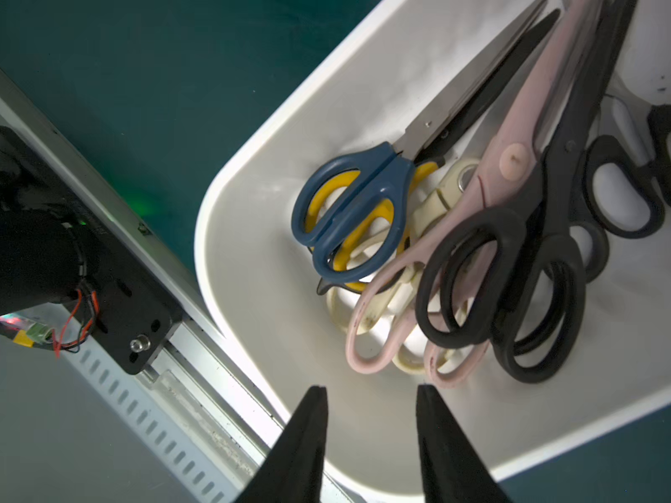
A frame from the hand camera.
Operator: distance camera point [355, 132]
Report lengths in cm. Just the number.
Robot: 15.9
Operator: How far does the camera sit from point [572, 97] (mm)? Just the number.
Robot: 119
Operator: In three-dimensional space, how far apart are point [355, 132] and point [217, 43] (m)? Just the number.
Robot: 0.107
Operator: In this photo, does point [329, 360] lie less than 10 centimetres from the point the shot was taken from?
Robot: No.
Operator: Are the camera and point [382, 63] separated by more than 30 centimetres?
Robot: No.
